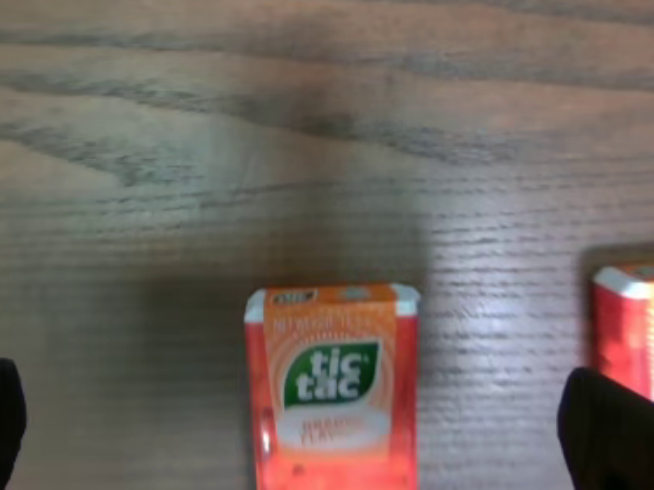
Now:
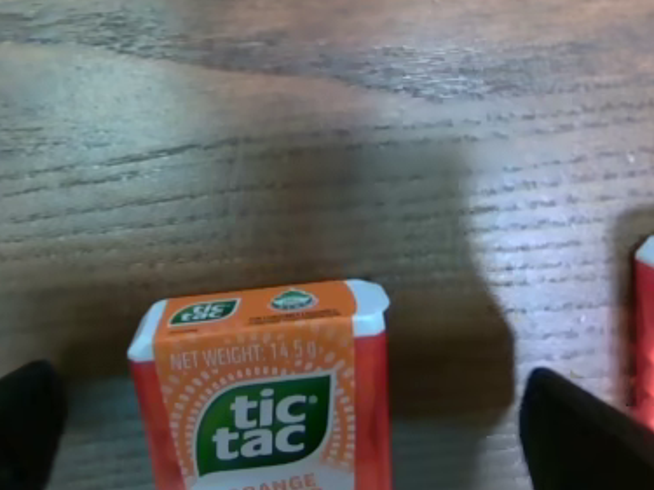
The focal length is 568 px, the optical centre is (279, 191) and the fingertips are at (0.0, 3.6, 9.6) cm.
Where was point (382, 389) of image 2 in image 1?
[413, 355]
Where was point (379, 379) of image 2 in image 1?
[411, 347]
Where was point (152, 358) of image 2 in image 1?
[262, 321]
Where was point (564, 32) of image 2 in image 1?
[544, 123]
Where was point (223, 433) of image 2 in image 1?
[303, 378]
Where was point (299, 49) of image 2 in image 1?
[364, 125]
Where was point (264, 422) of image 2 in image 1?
[331, 373]
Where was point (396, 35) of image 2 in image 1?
[430, 119]
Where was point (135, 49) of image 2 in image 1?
[247, 118]
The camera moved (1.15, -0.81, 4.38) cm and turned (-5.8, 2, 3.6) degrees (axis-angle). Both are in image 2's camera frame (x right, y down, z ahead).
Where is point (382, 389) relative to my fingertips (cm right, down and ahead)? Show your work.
Match in image 1: (413, 355)
Lens distortion: small
Corrected for the turn = (413, 355) rotated by (5.8, -2, -3.6) degrees = (397, 286)
Disparity in y = 286 - 389 = -103 px
Pixels from centre = 286 - 191 = 95 px
Depth = (focal length × move down - pixels from centre × move ahead) / disparity = (568 × (-0.81) - 95 × 4.38) / (-103) = (-460.08 - 416.1) / (-103) = -876.18 / (-103) = 8.5 cm
Right of the camera = (x - centre x) × depth / focal length = (382 - 279) × 8.5 / 568 = 1.5 cm
Down from the camera = (y - centre y) × depth / focal length = (389 - 191) × 8.5 / 568 = 3.0 cm
From the fingertips = (right, down, depth) - fingertips = (1.5, 3.0, 8.5) - (0.0, 3.6, 9.6) = (1.5, -0.6, -1.1) cm
If I closed now, would that point be between the fingertips? maybe
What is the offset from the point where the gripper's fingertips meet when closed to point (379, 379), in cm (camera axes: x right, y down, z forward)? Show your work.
Match in image 1: (411, 347)
Lens distortion: small
Corrected for the turn = (411, 347) rotated by (5.8, -2, -3.6) degrees = (395, 278)
Disparity in y = 278 - 379 = -101 px
Pixels from centre = 278 - 191 = 87 px
Depth = (focal length × move down - pixels from centre × move ahead) / disparity = (568 × (-0.81) - 87 × 4.38) / (-101) = (-460.08 - 381.06) / (-101) = -841.14 / (-101) = 8.3 cm
Right of the camera = (x - centre x) × depth / focal length = (379 - 279) × 8.3 / 568 = 1.5 cm
Down from the camera = (y - centre y) × depth / focal length = (379 - 191) × 8.3 / 568 = 2.7 cm
From the fingertips = (right, down, depth) - fingertips = (1.5, 2.7, 8.3) - (0.0, 3.6, 9.6) = (1.5, -0.9, -1.3) cm
If I closed now, would that point be between the fingertips? maybe
